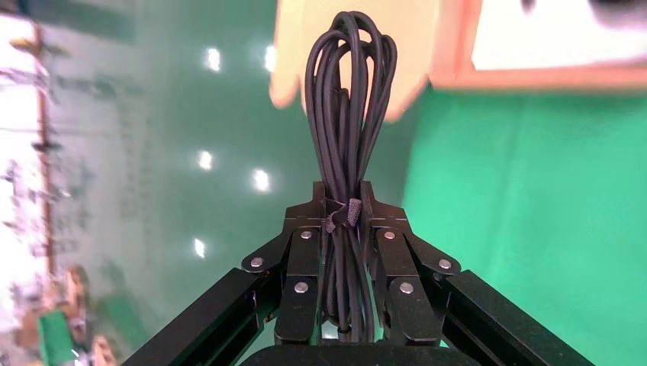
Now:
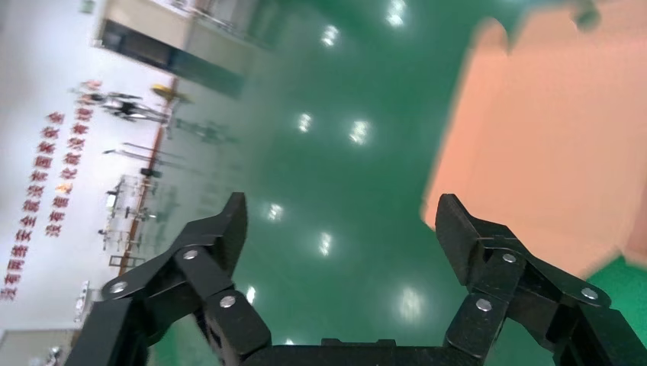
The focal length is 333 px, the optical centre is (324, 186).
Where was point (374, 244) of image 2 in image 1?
[287, 135]
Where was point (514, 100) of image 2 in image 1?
out of view
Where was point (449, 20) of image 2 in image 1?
out of view
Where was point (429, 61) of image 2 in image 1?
out of view
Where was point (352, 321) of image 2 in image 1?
[280, 215]
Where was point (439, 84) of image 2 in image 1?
out of view
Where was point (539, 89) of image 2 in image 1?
out of view
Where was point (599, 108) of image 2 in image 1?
out of view
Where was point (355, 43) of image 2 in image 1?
out of view
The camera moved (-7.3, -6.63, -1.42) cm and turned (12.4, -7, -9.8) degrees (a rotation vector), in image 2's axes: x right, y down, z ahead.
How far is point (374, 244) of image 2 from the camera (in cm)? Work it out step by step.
In image 1: (287, 135)
Lens distortion: small
Without the rotation = (287, 135) rotated by (-12.4, 7, 9.8) degrees = (331, 205)
Disparity in x = 331 - 374 = -43 px
Pixels from centre = 331 - 324 = 7 px
Depth = (focal length · move right - pixels from centre · move ahead) / disparity = (333 · (-7.3) - 7 · (-1.42)) / (-43) = (-2430.9 - (-9.94)) / (-43) = -2420.96 / (-43) = 56.3 cm
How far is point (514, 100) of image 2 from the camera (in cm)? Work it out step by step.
In image 1: out of view, so can't triangulate
Depth by eye ≈ 39.1 cm
